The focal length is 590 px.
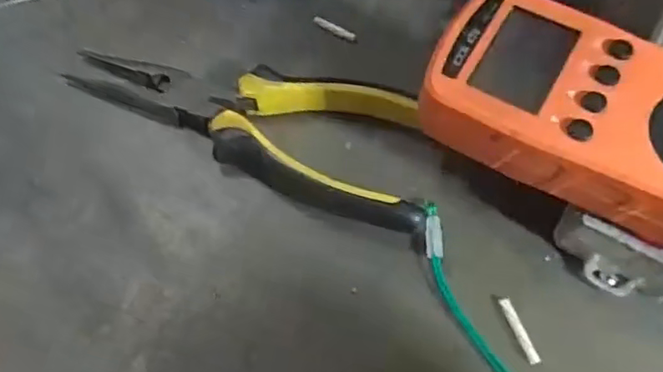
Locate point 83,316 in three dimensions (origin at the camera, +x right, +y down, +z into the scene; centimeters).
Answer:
(-10.6, 5.6, 24.3)

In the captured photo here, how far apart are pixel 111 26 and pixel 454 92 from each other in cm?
18.6

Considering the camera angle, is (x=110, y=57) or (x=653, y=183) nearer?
(x=653, y=183)

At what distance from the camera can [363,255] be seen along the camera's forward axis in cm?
26.4

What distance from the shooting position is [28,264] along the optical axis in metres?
0.25

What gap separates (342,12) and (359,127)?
0.230ft

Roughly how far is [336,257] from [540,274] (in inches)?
3.48

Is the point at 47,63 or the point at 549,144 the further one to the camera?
the point at 47,63

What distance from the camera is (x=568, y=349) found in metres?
0.25

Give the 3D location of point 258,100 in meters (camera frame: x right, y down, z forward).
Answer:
(-0.035, -0.040, 0.275)

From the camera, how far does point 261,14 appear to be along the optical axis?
310mm

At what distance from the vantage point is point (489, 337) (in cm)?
24.7

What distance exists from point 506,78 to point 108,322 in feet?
0.62

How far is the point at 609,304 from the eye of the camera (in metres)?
0.26

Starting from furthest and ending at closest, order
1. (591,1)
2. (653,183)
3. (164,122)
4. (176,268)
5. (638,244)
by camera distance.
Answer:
(591,1) > (164,122) > (176,268) > (638,244) > (653,183)

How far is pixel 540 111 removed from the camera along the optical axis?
0.21 m

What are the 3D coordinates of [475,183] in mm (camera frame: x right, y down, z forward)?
(66, -1, 274)

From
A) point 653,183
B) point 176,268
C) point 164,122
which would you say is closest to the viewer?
point 653,183

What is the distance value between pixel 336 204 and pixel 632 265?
0.406 ft

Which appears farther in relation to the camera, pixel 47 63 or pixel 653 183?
pixel 47 63

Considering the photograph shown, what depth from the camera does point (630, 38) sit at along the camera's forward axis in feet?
0.74

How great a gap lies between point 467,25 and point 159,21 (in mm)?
162

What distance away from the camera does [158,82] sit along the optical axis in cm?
28.4
